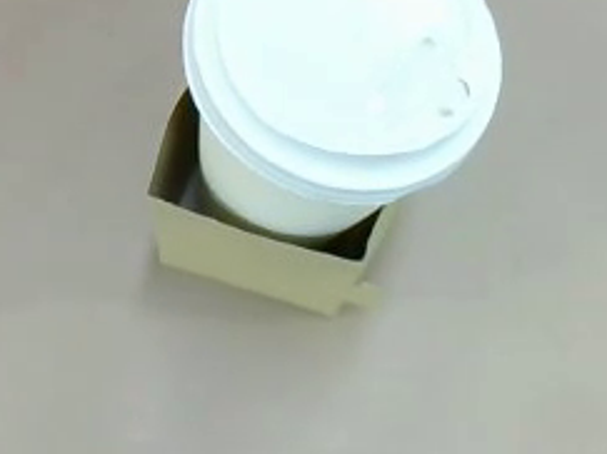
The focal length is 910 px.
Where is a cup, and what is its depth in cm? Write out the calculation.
Position in the image: (343, 51)
Endpoints: (194, 95), (497, 43)
Size in pixels = √((497 − 194)² + (95 − 43)²) = 307 px
Physical size ≈ 8.5 cm
Depth = focal length × physical size ÷ size in pixels = 910 × 8.5 ÷ 307 = 25.2 cm
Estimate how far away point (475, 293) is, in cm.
40.6
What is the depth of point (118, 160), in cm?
42.2
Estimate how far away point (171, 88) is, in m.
0.430
